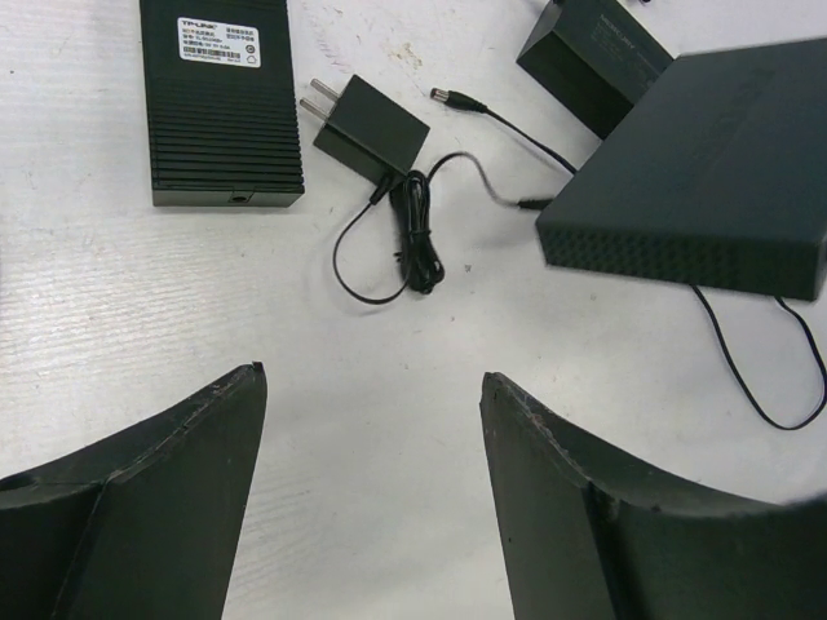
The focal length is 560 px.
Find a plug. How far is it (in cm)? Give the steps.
Pixel: (371, 134)
Endpoints: (338, 161), (382, 94)
Size in pixels = sqrt((382 - 338)**2 + (161 - 94)**2) = 80 px
Actual size ~ 4.0 cm
Depth = focal length * actual size / size in pixels = 560 * 4.0 / 80 = 28.0 cm
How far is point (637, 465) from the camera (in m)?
0.085
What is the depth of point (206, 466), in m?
0.105
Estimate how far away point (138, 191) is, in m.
0.256
